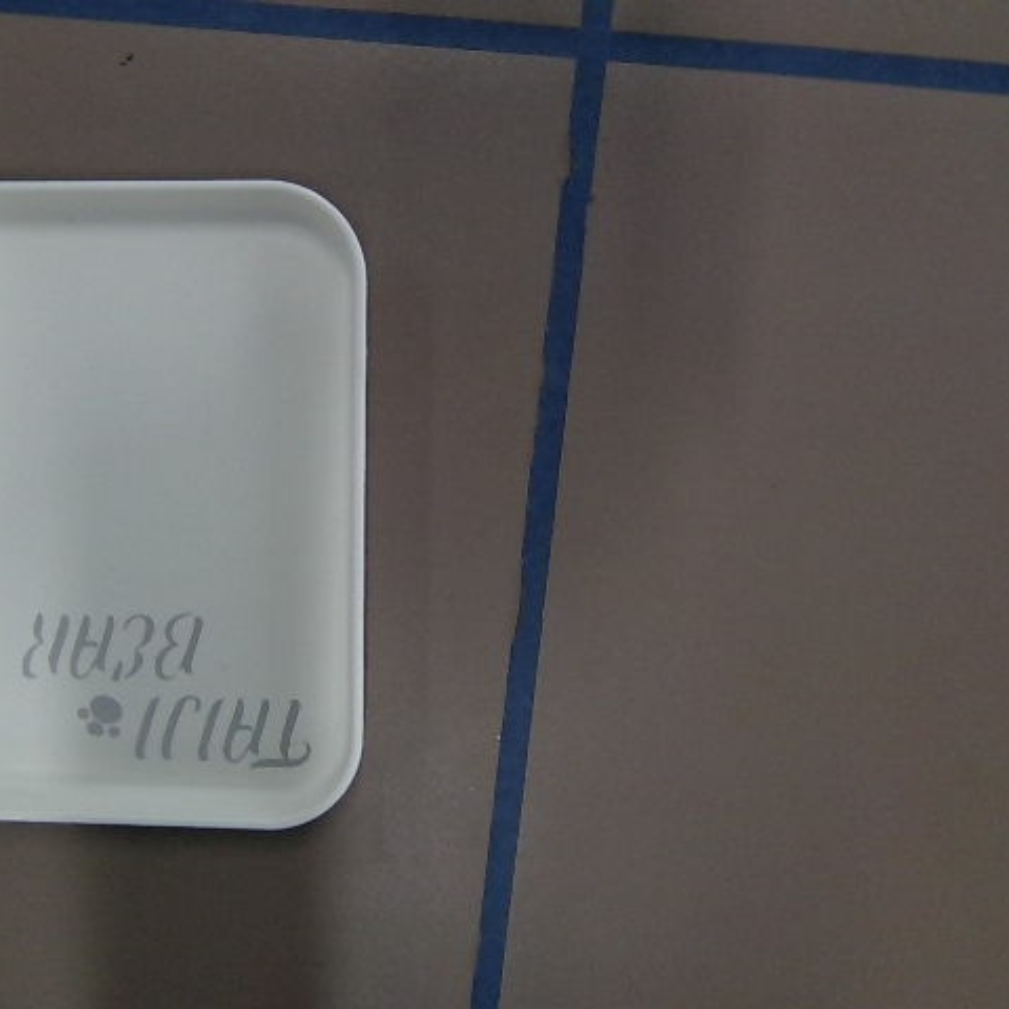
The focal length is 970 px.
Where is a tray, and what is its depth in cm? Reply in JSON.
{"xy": [38, 425], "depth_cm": 34.5}
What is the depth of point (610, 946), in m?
0.35
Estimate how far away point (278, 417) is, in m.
0.34
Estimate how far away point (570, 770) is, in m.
0.35
